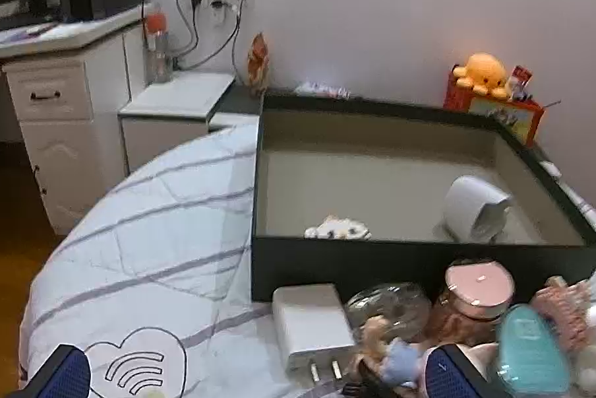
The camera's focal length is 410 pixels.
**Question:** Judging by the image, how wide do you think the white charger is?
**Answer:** It measures about 4.1 cm.

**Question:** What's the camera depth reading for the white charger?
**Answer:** 22.4 cm, roughly.

